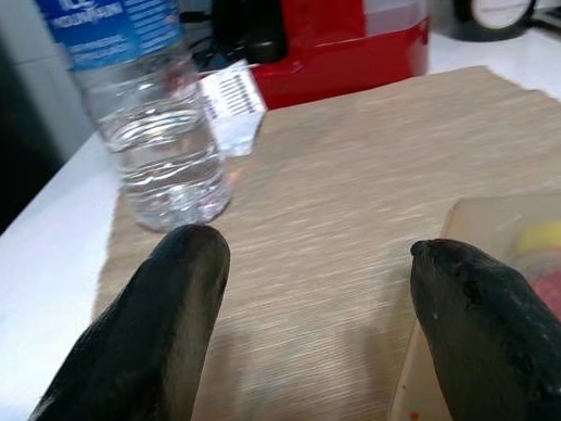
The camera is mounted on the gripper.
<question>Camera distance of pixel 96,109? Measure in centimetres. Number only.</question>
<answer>22.1</answer>
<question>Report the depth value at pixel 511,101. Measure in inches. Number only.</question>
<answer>13.3</answer>
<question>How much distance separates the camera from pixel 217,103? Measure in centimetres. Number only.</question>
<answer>37.8</answer>
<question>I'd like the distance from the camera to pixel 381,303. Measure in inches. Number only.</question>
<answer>7.4</answer>
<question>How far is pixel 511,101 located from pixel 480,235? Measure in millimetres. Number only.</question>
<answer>179</answer>
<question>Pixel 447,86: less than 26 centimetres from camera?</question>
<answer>Nope.</answer>
